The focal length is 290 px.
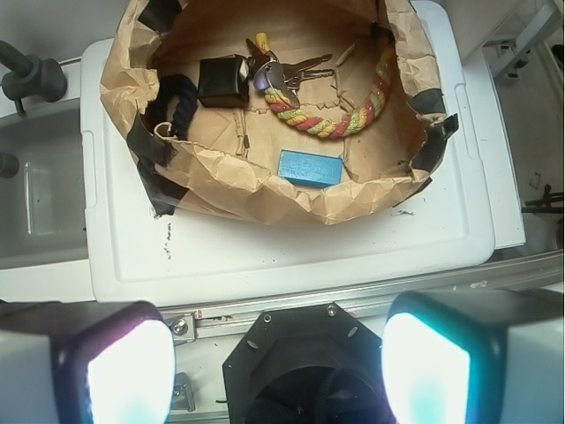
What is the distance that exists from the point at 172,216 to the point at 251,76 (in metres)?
0.166

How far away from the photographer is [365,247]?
292 millimetres

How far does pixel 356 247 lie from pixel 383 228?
3.4 centimetres

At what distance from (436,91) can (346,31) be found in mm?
152

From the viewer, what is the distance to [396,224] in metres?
0.294

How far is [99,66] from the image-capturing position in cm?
30.8

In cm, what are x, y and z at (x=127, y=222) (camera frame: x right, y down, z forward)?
(-14.6, 0.6, 29.8)

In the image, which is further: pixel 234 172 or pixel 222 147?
pixel 222 147

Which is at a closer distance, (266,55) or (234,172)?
(234,172)

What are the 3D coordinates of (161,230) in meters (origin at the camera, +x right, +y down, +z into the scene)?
(-0.109, 0.014, 0.297)

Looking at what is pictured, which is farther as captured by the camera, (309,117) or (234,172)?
(309,117)

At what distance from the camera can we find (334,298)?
28.9cm

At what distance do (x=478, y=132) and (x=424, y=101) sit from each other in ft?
0.497

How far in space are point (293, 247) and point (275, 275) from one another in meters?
0.032

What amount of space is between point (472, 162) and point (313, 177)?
17.4 cm

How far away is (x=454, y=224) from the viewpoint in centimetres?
29.3

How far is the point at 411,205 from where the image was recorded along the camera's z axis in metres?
0.295

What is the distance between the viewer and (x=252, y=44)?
294mm

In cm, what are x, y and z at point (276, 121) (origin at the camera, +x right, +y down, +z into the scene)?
(0.8, -9.6, 29.6)

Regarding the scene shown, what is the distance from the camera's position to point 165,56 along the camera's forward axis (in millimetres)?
299

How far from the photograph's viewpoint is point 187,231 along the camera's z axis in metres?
0.296
